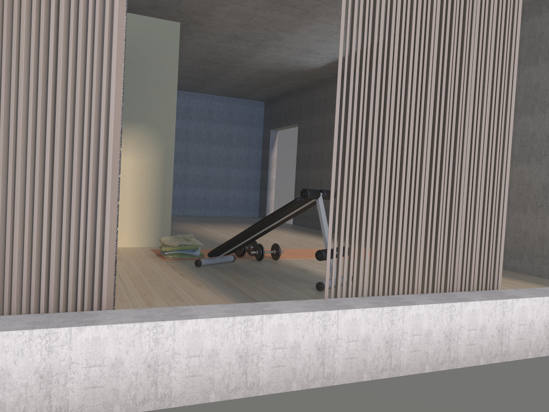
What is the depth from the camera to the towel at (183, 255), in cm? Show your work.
Edge pixels: (164, 256), (203, 254)
Real span across the line of sight ≈ 39.7 cm
Apparent span = √((203 − 164)² + (256 − 254)²) = 39 px
Focal length ≈ 480 px
Depth = focal length × real span / apparent span = 480 × 39.7 / 39 = 488.6 cm
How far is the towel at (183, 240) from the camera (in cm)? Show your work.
Edge pixels: (159, 241), (198, 240)
Real span across the line of sight ≈ 38.4 cm
Apparent span = √((198 − 159)² + (241 − 240)²) = 39 px
Depth = focal length × real span / apparent span = 480 × 38.4 / 39 = 472.6 cm
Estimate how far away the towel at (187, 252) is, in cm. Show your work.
Edge pixels: (162, 253), (200, 248)
Real span across the line of sight ≈ 38.7 cm
Apparent span = √((200 − 162)² + (253 − 248)²) = 38 px
Depth = focal length × real span / apparent span = 480 × 38.7 / 38 = 488.8 cm
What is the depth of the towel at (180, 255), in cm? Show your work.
Edge pixels: (162, 256), (204, 255)
Real span across the line of sight ≈ 41.5 cm
Apparent span = √((204 − 162)² + (256 − 255)²) = 42 px
Depth = focal length × real span / apparent span = 480 × 41.5 / 42 = 474.3 cm
